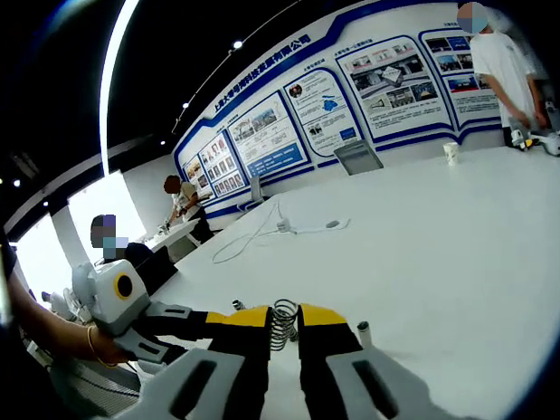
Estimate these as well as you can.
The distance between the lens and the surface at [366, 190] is 67.3 cm.
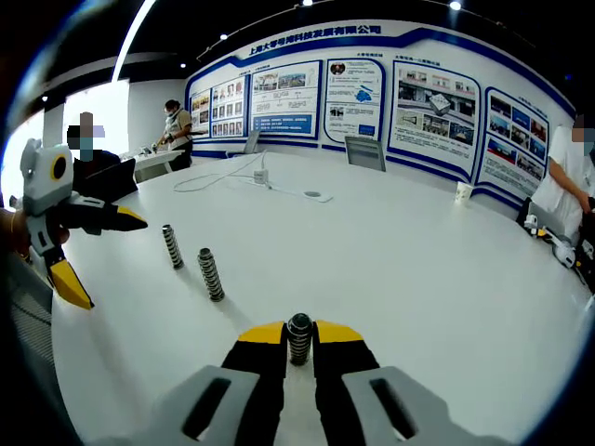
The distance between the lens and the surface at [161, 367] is 10.0 cm.
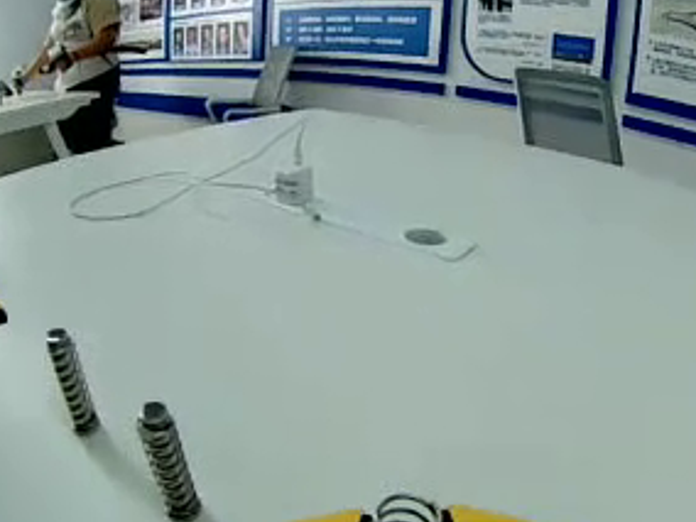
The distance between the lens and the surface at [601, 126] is 144.0 cm.
